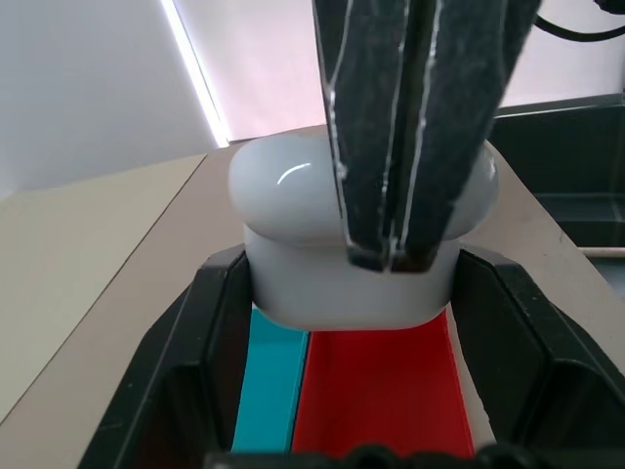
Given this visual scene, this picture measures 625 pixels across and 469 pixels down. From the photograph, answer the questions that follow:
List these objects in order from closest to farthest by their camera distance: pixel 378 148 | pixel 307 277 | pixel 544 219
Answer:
pixel 378 148, pixel 307 277, pixel 544 219

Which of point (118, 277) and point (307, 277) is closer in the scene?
point (307, 277)

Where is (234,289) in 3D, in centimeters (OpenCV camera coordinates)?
(-1.6, 1.1, 8.0)

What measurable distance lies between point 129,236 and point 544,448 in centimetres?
45.2

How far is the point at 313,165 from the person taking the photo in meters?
0.07

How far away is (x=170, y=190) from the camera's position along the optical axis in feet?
1.75

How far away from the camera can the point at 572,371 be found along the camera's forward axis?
0.06 metres

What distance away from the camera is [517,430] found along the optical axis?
0.221 feet

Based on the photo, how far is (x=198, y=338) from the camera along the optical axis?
0.207ft

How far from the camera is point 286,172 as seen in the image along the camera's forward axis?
70mm

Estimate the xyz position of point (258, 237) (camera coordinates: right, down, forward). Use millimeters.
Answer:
(-12, 0, 84)

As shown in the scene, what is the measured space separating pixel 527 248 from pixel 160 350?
0.27 meters

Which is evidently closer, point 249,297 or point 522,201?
point 249,297

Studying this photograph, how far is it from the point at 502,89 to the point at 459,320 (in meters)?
0.06

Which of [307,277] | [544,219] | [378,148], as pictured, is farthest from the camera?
[544,219]

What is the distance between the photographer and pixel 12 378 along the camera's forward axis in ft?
0.93

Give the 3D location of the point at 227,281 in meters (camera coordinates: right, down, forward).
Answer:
(-0.017, 0.009, 0.077)

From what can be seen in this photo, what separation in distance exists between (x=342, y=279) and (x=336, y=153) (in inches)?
1.34

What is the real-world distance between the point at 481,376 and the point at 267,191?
5.8 centimetres

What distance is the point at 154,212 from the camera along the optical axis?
0.48m

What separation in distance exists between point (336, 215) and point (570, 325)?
4.4 cm

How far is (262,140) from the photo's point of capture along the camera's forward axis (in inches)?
3.03

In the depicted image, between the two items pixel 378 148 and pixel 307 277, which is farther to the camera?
pixel 307 277
